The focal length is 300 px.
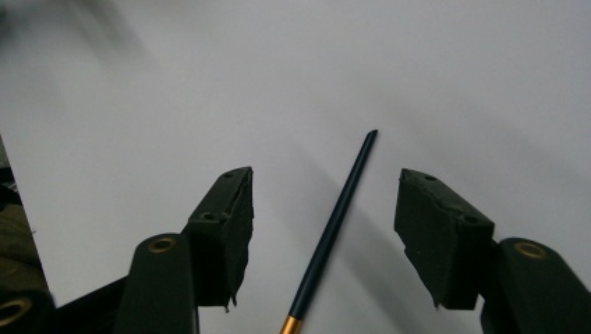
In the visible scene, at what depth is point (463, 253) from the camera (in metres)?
0.070

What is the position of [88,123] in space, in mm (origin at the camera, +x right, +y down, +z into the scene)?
(-164, -35, 239)

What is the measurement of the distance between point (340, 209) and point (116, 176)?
6.20 inches

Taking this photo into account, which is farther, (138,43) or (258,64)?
(138,43)

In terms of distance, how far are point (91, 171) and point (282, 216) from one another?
15.0 cm

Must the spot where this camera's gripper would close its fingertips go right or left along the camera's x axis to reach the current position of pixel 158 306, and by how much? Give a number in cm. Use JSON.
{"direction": "left", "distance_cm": 3.2}

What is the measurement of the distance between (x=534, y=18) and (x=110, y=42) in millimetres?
329

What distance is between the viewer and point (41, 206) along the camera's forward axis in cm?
21.5

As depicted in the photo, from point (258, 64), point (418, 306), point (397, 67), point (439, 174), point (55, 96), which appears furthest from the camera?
point (55, 96)

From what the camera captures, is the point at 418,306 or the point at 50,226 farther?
the point at 50,226

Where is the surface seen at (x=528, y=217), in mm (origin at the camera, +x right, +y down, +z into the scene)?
(109, 24, 140)

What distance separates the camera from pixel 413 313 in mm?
136

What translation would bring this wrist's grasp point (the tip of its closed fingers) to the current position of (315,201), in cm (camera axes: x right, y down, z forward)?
(0.3, 1.2, 5.6)

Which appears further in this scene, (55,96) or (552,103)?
(55,96)

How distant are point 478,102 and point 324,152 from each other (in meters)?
0.091

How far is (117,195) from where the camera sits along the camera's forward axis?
20.3cm

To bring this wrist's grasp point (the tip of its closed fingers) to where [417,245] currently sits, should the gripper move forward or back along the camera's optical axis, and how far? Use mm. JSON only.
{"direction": "back", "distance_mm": 24}

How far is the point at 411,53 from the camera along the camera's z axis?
0.193 m

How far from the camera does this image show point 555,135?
0.152m

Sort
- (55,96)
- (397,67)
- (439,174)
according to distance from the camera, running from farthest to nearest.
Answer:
(55,96), (397,67), (439,174)

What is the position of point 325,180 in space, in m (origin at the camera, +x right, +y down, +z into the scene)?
(0.017, 0.007, 0.172)

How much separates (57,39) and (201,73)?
0.605ft

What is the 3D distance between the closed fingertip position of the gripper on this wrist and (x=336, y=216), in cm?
5.3

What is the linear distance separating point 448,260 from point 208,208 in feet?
0.197

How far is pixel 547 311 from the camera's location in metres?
0.051

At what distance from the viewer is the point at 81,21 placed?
30.1 centimetres

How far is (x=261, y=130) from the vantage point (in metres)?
0.196
